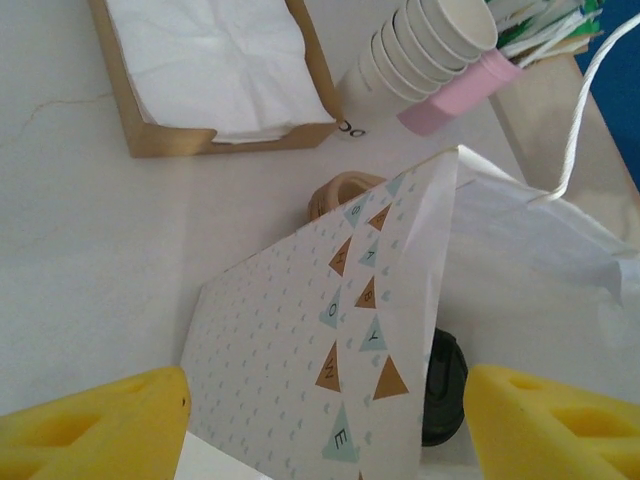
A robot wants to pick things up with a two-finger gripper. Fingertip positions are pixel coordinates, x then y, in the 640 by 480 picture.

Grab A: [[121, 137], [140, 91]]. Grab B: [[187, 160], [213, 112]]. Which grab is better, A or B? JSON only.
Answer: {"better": "B", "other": "slips"}

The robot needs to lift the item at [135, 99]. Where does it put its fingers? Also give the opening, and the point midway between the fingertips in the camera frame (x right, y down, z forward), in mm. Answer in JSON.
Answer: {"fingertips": [[164, 154], [183, 112]], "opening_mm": 45, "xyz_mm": [-119, -87, 318]}

